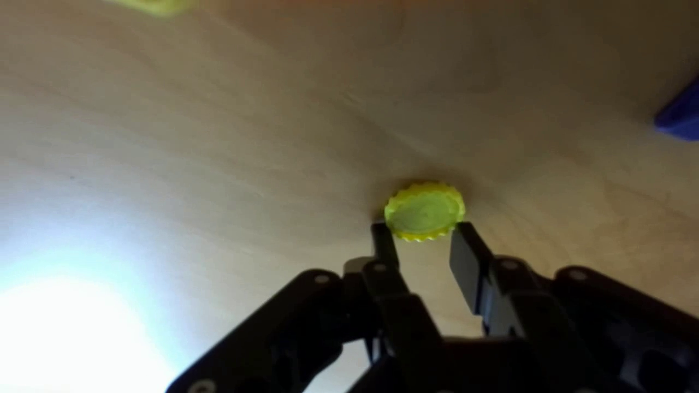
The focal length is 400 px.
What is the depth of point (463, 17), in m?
0.103
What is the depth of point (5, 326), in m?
0.211
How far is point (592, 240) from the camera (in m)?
0.192
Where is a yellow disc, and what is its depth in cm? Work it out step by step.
Pixel: (425, 209)
Edges: (384, 211), (465, 211)
Apparent size = 465 − 384 = 81 px
True size ≈ 3.3 cm
Depth = focal length × true size ÷ apparent size = 400 × 3.3 ÷ 81 = 16.3 cm
